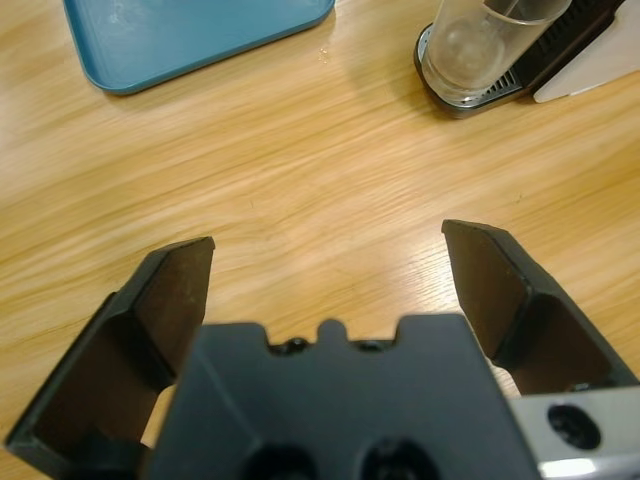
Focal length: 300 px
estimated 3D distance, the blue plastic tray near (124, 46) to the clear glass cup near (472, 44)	12 inches
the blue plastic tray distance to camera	10 inches
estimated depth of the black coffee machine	7 inches
